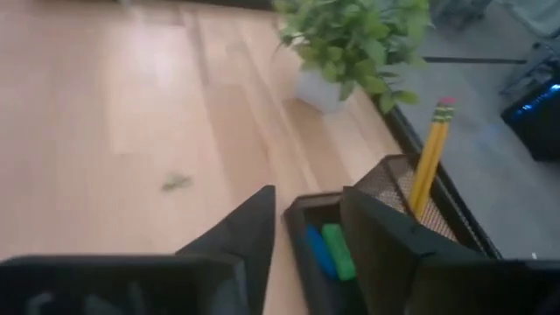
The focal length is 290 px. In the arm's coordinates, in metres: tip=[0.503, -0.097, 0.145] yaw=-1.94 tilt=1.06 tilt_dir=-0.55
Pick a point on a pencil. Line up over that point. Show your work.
Pencil: pixel (433, 162)
Where the gripper would land: (234, 294)
Offset right in the picture ~ 0.126 m
Offset up in the picture ~ 0.080 m
Picture right, in the arm's axes = (cos(yaw), sin(yaw)) = (cos(-1.94), sin(-1.94)) = (-0.361, -0.933)
Picture up, in the arm's axes = (-sin(yaw), cos(yaw)) = (0.933, -0.361)
Move = offset right * picture right + offset up * picture up = 0.126 * (-0.361, -0.933) + 0.080 * (0.933, -0.361) = (0.029, -0.146) m
Goal = tip + move = (0.503, -0.097) + (0.029, -0.146) = (0.532, -0.243) m
Length of the move = sqrt(0.029**2 + (-0.146)**2) = 0.149 m
Lined up to begin with (within 0.02 m)? 0.149 >= 0.02, so no
